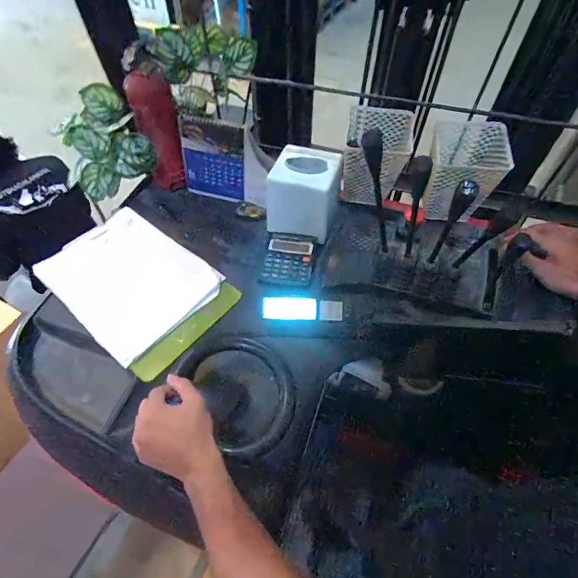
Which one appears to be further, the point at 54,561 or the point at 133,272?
the point at 54,561

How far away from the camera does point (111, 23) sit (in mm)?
612

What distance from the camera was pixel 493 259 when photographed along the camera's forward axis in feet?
1.946

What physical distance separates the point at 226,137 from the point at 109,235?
0.323 metres

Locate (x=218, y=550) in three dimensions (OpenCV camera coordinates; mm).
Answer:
(-75, 277, 380)

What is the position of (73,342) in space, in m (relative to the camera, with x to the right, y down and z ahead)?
(-0.405, 0.100, 0.675)

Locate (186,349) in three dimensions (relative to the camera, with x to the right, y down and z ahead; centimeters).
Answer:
(-17.8, 10.5, 62.5)

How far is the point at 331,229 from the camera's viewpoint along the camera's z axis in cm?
75.1

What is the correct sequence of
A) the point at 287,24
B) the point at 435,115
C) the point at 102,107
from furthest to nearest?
the point at 287,24, the point at 102,107, the point at 435,115

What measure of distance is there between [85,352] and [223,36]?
635 mm

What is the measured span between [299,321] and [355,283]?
0.420 feet

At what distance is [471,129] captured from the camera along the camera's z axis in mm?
642

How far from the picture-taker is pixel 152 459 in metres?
0.448

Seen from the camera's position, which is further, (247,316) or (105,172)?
(105,172)

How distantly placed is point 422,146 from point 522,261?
28.0cm

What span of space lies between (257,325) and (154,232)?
0.303 meters

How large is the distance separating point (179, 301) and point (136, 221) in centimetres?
23.2

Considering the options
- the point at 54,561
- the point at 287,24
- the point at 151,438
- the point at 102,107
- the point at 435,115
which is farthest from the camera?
the point at 54,561

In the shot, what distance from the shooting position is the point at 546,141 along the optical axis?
2.702 ft

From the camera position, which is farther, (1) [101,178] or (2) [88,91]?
(1) [101,178]

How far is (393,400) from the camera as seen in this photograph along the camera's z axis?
0.806m

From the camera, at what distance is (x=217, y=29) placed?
25.64 inches

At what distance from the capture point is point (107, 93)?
70.1cm
